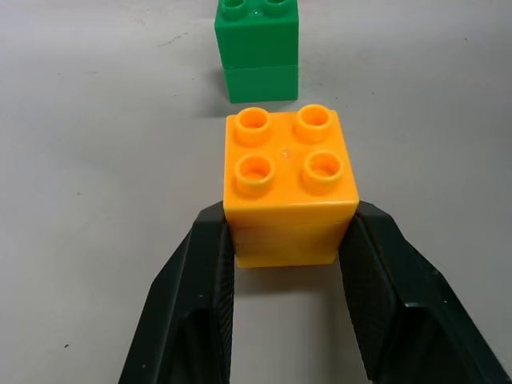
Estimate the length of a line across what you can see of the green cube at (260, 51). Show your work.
True size ≈ 3.0 cm
Edge pixels: (219, 51), (298, 51)
Size in the image = 298 - 219 = 79 px
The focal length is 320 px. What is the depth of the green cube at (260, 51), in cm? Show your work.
Depth = focal length * true size / size in the image = 320 * 3.0 / 79 = 12.2 cm
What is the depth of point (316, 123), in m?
0.088
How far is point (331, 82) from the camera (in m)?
0.142
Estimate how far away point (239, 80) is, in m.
0.129
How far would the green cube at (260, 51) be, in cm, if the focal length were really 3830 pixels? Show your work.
Depth = focal length * true size / size in the image = 3830 * 3.0 / 79 = 145.4 cm
